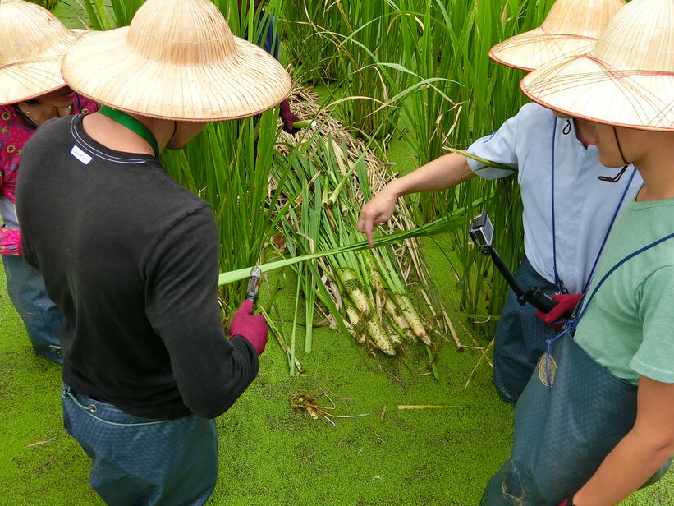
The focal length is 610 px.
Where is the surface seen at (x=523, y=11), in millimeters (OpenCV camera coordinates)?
(584, -755, 1885)

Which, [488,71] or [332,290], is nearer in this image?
[488,71]

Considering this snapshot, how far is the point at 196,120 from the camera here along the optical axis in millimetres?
975

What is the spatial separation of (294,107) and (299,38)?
15.8 inches

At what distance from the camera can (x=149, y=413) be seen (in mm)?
1245

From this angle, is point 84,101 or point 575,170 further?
point 84,101

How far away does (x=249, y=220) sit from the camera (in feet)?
6.01

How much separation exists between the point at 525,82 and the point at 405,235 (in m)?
0.73

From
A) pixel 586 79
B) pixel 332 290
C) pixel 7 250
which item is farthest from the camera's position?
pixel 332 290

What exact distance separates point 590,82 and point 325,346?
50.2 inches

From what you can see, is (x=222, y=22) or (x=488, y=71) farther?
(x=488, y=71)

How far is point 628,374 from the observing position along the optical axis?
1024 mm

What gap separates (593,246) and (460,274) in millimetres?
880

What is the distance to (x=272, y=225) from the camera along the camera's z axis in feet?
6.16

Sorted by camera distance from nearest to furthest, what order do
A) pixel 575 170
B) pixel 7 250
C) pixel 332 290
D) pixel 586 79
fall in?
pixel 586 79
pixel 575 170
pixel 7 250
pixel 332 290

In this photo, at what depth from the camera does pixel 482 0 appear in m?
1.50

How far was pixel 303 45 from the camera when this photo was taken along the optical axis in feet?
9.73

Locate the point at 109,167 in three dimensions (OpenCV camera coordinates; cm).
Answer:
(-34, -13, 93)

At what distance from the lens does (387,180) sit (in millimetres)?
2602

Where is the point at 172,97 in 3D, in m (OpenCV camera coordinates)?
(-0.25, -0.24, 0.96)

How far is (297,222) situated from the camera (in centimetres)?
223

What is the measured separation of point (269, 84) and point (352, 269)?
1059 mm

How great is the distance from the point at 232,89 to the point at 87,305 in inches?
16.7
